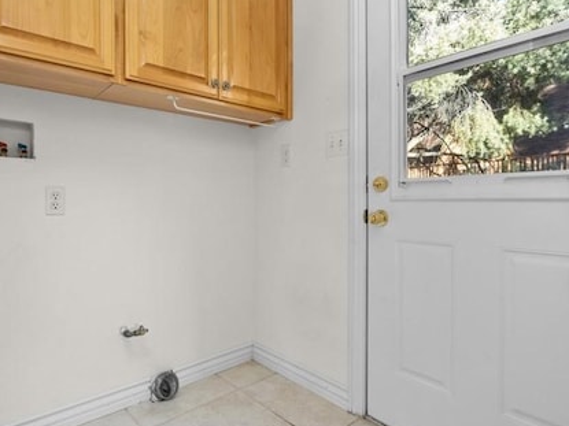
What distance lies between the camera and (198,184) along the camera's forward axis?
1917 millimetres

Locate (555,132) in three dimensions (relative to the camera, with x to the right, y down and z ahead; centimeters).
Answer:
(84, -26, 123)

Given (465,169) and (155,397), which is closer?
(465,169)

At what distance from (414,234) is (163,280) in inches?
47.6

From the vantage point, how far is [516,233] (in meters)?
1.30

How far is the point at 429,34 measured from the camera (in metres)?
1.50

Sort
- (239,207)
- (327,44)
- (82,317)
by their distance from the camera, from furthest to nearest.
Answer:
(239,207), (327,44), (82,317)

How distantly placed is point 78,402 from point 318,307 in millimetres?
1201

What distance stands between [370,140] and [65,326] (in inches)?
62.1

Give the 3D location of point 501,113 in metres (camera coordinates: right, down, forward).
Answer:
(0.74, -0.35, 1.34)

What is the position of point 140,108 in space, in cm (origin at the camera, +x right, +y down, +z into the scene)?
(-71, -51, 165)

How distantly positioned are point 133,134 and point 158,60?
428mm

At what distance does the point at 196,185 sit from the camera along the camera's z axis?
1911mm

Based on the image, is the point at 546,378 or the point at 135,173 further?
the point at 135,173

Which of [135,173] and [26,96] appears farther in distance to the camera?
[135,173]

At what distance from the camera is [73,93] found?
1405 millimetres

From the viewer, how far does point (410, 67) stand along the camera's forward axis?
5.04 feet

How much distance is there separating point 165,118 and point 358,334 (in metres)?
1.41

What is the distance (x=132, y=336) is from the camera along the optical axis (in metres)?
1.65

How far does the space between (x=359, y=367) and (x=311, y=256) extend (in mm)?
557

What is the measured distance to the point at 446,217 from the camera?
4.76ft

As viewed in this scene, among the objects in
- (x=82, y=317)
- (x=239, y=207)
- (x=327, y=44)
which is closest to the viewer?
(x=82, y=317)

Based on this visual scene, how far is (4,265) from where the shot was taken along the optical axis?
129 centimetres
